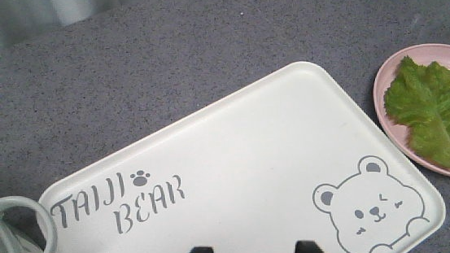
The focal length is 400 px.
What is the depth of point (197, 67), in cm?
51.4
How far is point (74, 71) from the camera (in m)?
0.50
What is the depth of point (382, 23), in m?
0.57
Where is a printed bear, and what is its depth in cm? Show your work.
Location: (371, 208)
Opposite edges: (349, 176), (396, 242)
Apparent size = √((396 - 349)² + (242 - 176)²) = 81 px
True size ≈ 8.6 cm
Depth = focal length × true size / apparent size = 400 × 8.6 / 81 = 42.5 cm
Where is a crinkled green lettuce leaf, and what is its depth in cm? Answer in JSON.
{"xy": [429, 98], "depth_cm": 48.8}
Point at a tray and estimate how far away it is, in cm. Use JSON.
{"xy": [282, 163], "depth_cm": 45.5}
